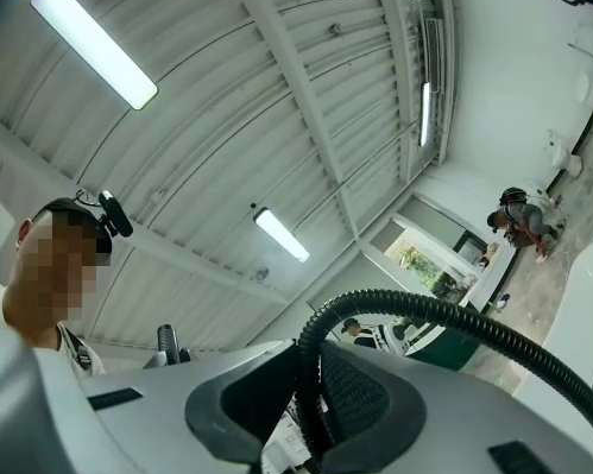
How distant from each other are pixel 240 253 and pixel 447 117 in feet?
14.508

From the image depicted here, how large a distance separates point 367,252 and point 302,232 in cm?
152.1

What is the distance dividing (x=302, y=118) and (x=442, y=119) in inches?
125.16

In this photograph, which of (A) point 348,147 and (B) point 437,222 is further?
(B) point 437,222

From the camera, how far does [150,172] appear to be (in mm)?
1213

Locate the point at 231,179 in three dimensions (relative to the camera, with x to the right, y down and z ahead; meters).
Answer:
(-0.631, -0.555, 1.668)

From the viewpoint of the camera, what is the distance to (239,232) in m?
2.061

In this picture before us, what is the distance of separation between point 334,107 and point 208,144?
1.404 meters

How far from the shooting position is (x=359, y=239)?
3.534 m

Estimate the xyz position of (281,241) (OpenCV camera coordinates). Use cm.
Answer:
(-17.7, 5.3, 204.0)

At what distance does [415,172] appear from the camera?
3.411 meters

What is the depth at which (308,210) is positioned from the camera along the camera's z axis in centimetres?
251.3

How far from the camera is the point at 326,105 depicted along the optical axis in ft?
5.658

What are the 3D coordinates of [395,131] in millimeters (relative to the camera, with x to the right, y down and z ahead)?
(1602, -1804, 2538)

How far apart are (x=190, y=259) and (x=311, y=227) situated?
1745mm

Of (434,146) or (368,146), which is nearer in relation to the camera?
(368,146)

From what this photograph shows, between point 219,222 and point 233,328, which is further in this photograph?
point 233,328

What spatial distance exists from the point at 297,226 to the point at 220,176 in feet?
3.520

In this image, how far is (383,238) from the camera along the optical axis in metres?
3.437

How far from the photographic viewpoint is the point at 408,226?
3241 mm

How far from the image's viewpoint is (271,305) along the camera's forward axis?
11.214ft
